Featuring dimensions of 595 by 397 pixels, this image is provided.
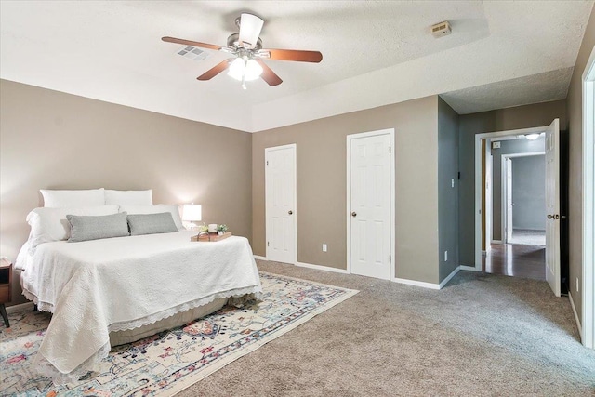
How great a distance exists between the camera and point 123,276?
232 cm

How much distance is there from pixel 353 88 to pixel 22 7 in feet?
11.9

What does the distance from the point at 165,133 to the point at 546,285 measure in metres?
5.74

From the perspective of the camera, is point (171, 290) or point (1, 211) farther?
point (1, 211)

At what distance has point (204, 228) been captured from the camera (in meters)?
3.22

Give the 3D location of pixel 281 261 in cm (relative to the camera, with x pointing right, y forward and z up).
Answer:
(-30, 559, -115)

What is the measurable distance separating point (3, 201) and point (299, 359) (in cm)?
349

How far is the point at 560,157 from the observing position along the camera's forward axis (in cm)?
402

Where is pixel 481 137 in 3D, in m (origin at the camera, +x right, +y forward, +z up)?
(2.92, 4.88, 0.98)

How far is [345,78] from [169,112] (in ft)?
8.78

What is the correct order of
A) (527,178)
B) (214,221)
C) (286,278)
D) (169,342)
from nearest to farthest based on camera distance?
(169,342)
(286,278)
(214,221)
(527,178)

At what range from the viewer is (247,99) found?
5320 mm

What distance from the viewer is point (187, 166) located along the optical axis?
4.95m

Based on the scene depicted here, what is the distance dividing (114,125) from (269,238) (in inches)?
121

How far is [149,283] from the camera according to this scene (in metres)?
2.48

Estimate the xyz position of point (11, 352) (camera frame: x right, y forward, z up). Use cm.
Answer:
(-220, 237, -119)

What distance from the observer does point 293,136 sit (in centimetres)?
541

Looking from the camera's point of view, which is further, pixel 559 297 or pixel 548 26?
pixel 559 297

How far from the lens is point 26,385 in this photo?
194cm

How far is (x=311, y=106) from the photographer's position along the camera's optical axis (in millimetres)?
4973

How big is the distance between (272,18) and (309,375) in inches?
118

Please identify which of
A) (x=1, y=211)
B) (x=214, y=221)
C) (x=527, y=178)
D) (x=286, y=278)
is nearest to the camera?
(x=1, y=211)

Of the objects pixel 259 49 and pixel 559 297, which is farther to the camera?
pixel 559 297
